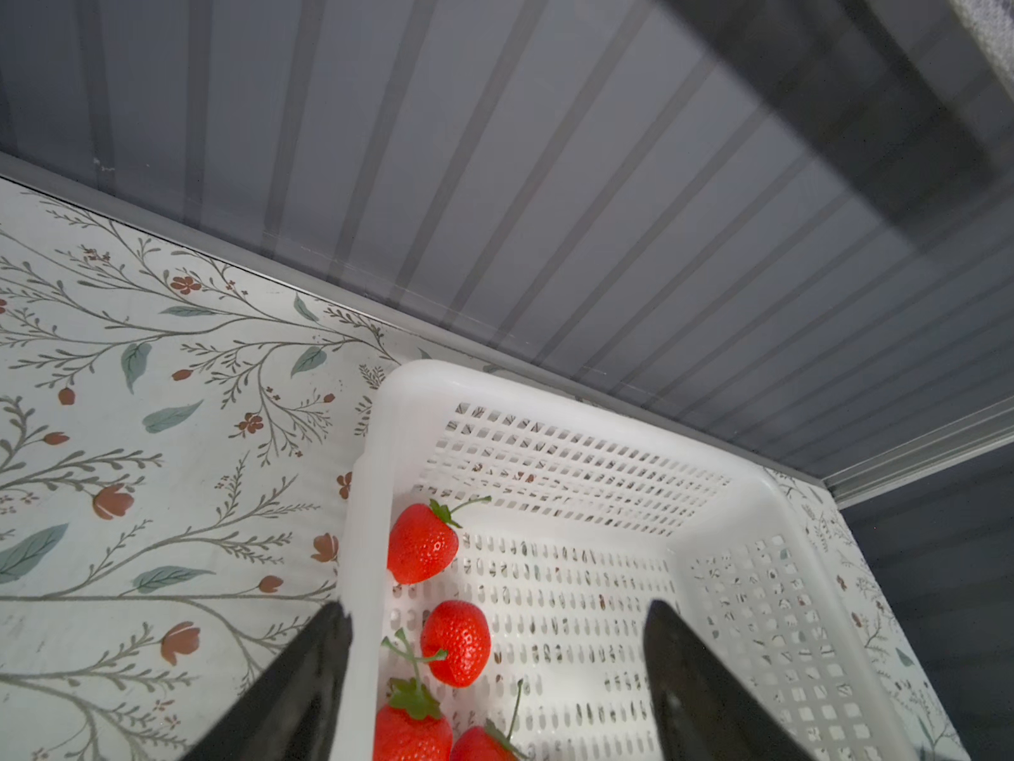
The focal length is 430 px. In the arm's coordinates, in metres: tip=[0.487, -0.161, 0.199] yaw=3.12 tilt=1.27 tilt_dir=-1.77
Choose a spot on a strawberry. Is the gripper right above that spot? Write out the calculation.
Strawberry: at (424, 543)
Going straight down, the gripper lands at: (382, 685)
Gap right in the image ≈ 0.031 m
Gap up in the image ≈ 0.077 m
Image right, in the arm's axes = (cos(yaw), sin(yaw)) = (cos(3.12), sin(3.12)) = (-1.000, 0.022)
Image up, in the arm's axes = (-sin(yaw), cos(yaw)) = (-0.022, -1.000)
Move = gap right × image right + gap up × image up = 0.031 × (-1.000, 0.022) + 0.077 × (-0.022, -1.000) = (-0.033, -0.076) m
New position = tip + move = (0.487, -0.161) + (-0.033, -0.076) = (0.454, -0.237) m
Length of the move = √((-0.033)² + (-0.076)²) = 0.083 m
Lined up (within 0.02 m)? 0.083 ≥ 0.02, so no
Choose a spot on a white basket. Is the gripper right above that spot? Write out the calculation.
White basket: at (627, 516)
Going straight down, the gripper lands at: (382, 685)
Gap right in the image ≈ 0.204 m
Gap up in the image ≈ 0.136 m
Image right, in the arm's axes = (cos(yaw), sin(yaw)) = (cos(3.12), sin(3.12)) = (-1.000, 0.022)
Image up, in the arm's axes = (-sin(yaw), cos(yaw)) = (-0.022, -1.000)
Move = gap right × image right + gap up × image up = 0.204 × (-1.000, 0.022) + 0.136 × (-0.022, -1.000) = (-0.207, -0.132) m
New position = tip + move = (0.487, -0.161) + (-0.207, -0.132) = (0.280, -0.293) m
Length of the move = √((-0.207)² + (-0.132)²) = 0.246 m
Lined up (within 0.02 m)? 0.246 ≥ 0.02, so no
